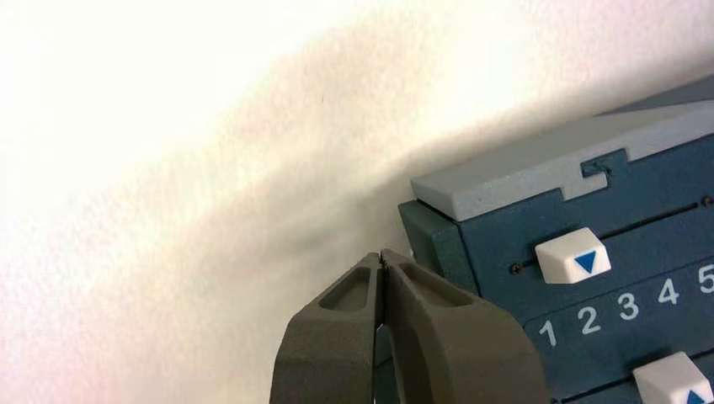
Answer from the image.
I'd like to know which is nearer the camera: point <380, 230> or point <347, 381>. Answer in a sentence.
Pretty sure it's point <347, 381>.
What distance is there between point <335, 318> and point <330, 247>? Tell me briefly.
approx 0.118 m
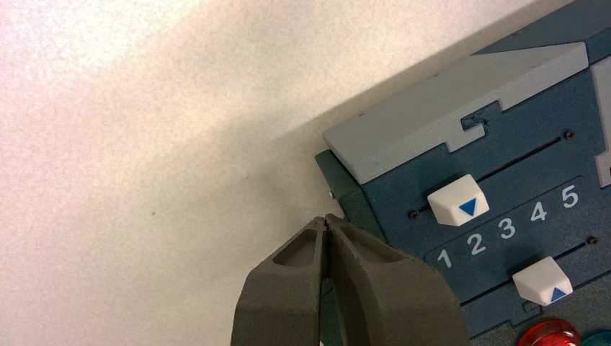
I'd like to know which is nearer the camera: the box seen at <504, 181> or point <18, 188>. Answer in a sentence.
Pretty sure it's the box seen at <504, 181>.
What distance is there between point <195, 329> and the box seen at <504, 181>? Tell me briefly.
approx 0.225 m
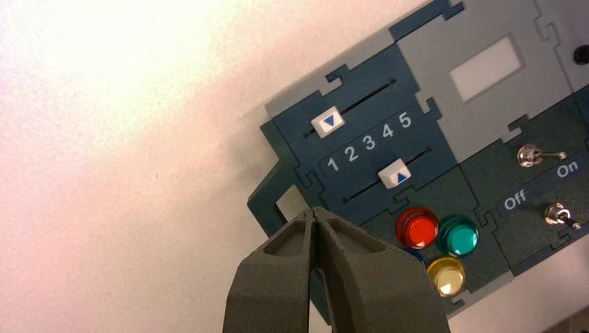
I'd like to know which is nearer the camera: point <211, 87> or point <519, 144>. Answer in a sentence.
Pretty sure it's point <519, 144>.
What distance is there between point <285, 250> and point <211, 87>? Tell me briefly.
approx 0.224 m
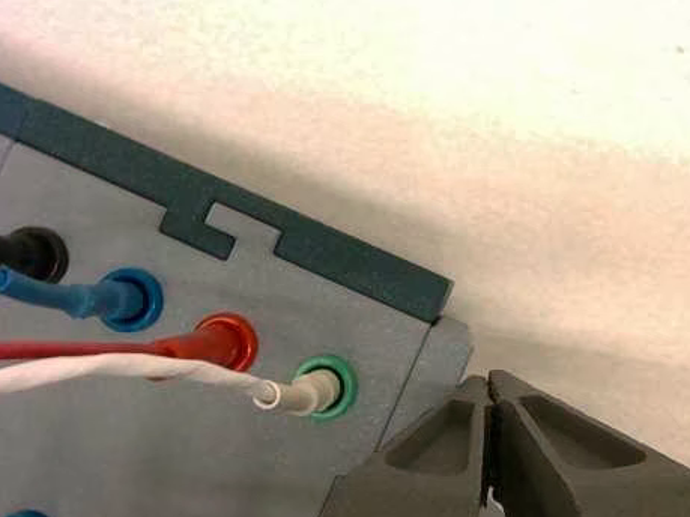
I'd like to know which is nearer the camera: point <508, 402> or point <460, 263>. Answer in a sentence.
Pretty sure it's point <508, 402>.
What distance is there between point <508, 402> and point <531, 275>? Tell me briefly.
approx 0.112 m
